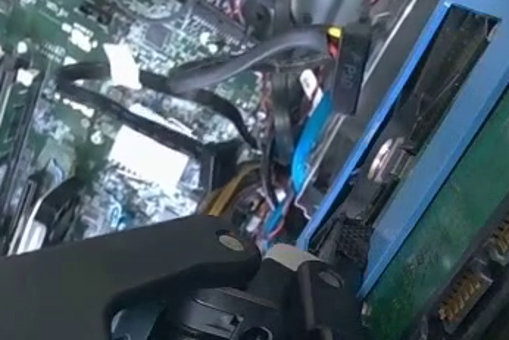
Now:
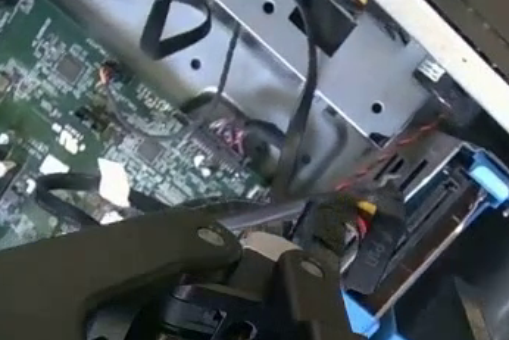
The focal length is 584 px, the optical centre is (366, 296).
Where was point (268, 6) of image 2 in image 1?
out of view
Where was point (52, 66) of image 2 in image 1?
out of view
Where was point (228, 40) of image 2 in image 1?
out of view
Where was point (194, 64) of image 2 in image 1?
out of view
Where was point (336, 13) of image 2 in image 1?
out of view
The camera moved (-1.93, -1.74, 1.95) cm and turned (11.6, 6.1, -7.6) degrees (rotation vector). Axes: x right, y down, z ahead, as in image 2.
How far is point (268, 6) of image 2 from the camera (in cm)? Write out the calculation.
In image 1: out of view, so can't triangulate
Depth ≈ 24.4 cm
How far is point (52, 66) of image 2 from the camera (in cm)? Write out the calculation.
In image 1: out of view, so can't triangulate
Depth ≈ 31.9 cm
